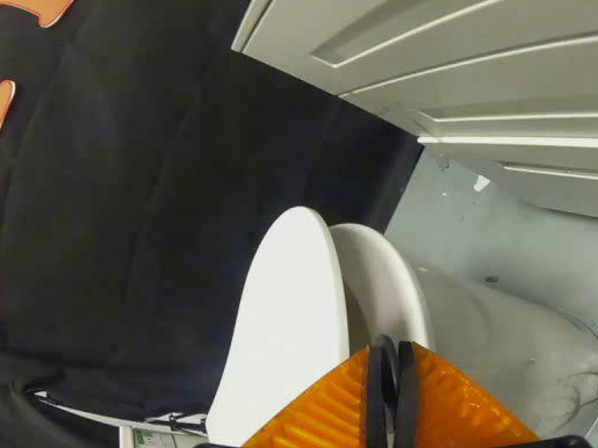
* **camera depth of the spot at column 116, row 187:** 95cm
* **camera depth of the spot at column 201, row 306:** 121cm
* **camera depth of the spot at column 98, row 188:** 93cm
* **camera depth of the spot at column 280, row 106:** 103cm
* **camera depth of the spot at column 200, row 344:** 129cm
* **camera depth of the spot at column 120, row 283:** 106cm
